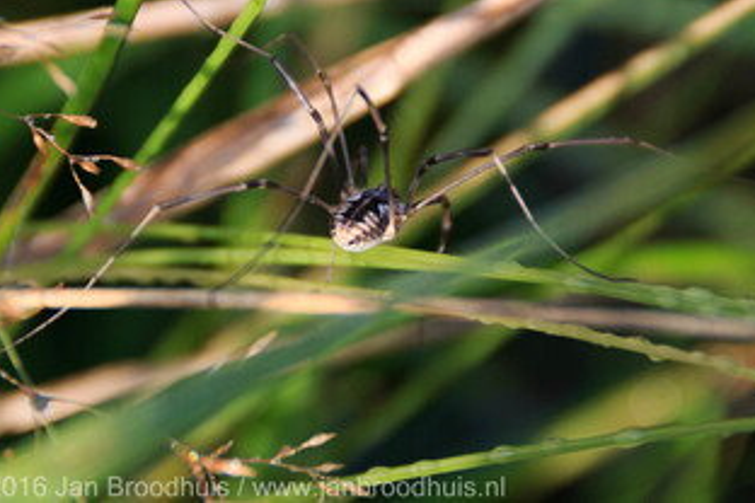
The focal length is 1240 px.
how far away is the daddy long legs spider at x=354, y=194 from the camera in this shot
Answer: Estimated at 0.094 m.
What's the camera depth reading for the surface at x=158, y=22?
Answer: Around 0.091 m.
What is the depth value of the surface at x=177, y=182?
Answer: Somewhere near 0.086 m.
Is the surface at x=710, y=385 more than 0.05 m from where the picture was taken? (yes/no)
Answer: Yes.
I'd like the distance from the camera to the surface at x=458, y=32.
Answer: I'd say 0.083 m.
